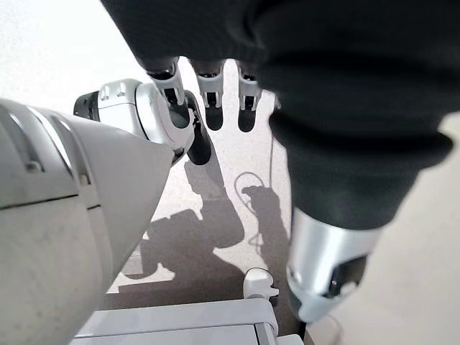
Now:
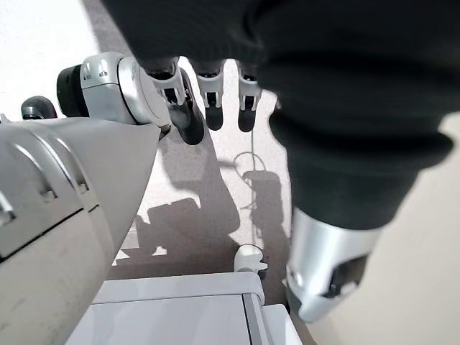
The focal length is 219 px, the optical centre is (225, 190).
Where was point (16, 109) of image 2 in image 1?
hidden
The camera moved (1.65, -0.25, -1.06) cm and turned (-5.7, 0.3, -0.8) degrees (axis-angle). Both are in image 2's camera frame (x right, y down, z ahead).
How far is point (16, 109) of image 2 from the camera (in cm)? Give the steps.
Match in image 1: hidden, so can't triangulate
Estimated depth ≈ 56.4 cm
